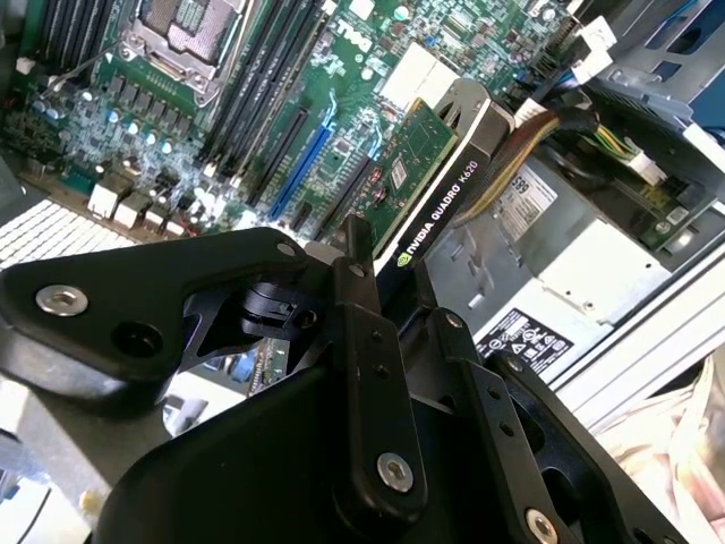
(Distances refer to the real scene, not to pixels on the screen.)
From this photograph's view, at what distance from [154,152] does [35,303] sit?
324 millimetres

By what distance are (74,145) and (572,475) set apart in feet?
1.301

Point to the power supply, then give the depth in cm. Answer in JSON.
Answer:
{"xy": [589, 261], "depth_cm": 24.1}

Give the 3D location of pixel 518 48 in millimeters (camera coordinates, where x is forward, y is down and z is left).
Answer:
(316, -158, -111)

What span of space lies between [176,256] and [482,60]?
11.87 inches

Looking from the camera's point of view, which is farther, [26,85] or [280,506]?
[26,85]

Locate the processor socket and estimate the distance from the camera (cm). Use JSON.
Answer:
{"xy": [187, 27], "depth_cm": 30.4}

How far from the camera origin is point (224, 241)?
9.9 cm

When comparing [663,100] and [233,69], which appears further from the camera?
[233,69]

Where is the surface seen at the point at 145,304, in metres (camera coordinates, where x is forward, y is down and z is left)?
(0.073, 0.005, 0.035)

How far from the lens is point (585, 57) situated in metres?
0.267

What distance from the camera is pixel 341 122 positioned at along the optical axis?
340mm

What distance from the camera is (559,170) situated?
282 millimetres

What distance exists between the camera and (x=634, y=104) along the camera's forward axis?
0.862 ft

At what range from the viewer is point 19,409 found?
0.062 m

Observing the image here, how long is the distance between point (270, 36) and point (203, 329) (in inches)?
10.88

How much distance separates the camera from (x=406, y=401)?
0.079 m

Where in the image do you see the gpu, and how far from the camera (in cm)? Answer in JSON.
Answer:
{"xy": [436, 170], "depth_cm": 14.0}

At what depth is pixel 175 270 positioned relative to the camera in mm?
83

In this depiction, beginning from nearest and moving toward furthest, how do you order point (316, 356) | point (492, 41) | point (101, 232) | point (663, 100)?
point (316, 356)
point (663, 100)
point (492, 41)
point (101, 232)
